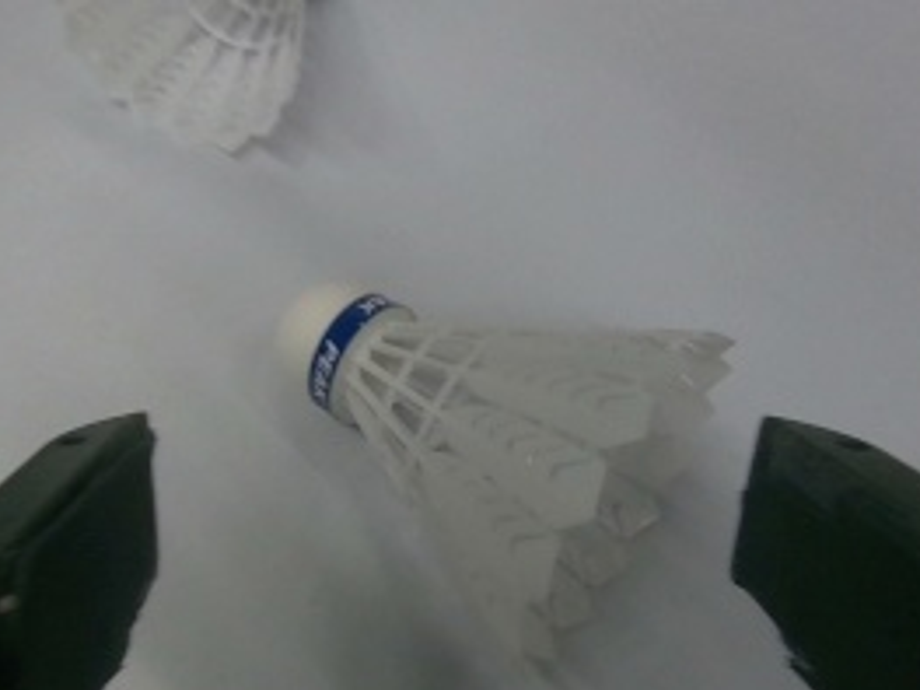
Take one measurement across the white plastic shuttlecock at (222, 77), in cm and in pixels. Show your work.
Real span ≈ 5.0 cm
Edge pixels: (103, 77), (295, 77)
Apparent span = 295 − 103 = 192 px
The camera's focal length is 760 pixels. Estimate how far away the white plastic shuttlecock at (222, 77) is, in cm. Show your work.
Depth = focal length × real span ÷ apparent span = 760 × 5.0 ÷ 192 = 19.8 cm
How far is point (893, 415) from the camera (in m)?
0.169
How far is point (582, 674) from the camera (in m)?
0.147
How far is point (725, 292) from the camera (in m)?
0.180
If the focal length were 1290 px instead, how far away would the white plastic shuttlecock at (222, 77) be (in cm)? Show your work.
Depth = focal length × real span ÷ apparent span = 1290 × 5.0 ÷ 192 = 33.6 cm
